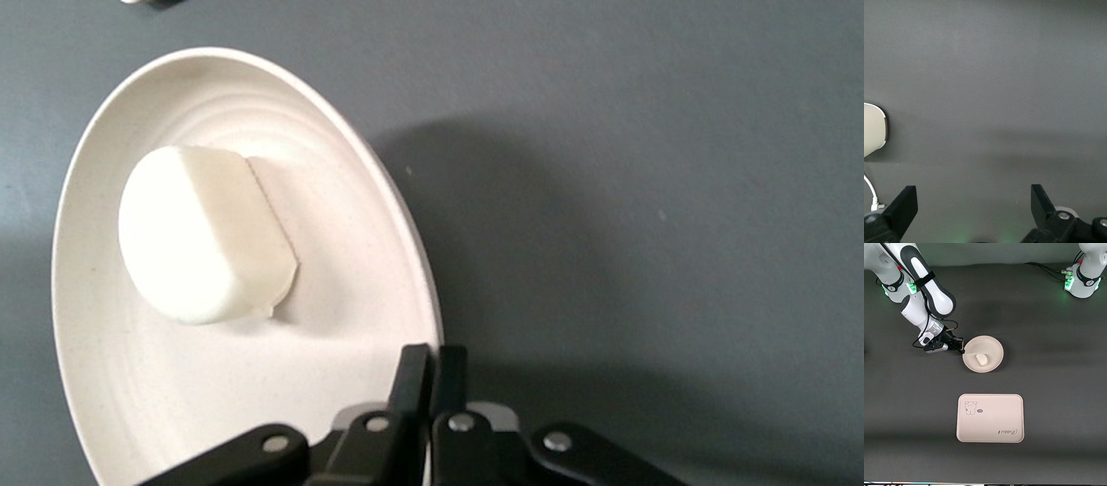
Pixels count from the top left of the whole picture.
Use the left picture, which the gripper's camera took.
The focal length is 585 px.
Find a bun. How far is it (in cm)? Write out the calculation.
Location: (202, 236)
Opposite edges: (153, 150), (242, 320)
Apparent span = √((242 − 153)² + (320 − 150)²) = 192 px
Physical span ≈ 6.6 cm
Depth = focal length × physical span ÷ apparent span = 585 × 6.6 ÷ 192 = 20.1 cm
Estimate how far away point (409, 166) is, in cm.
25.4
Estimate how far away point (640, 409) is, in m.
0.200
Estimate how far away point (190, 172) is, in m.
0.197
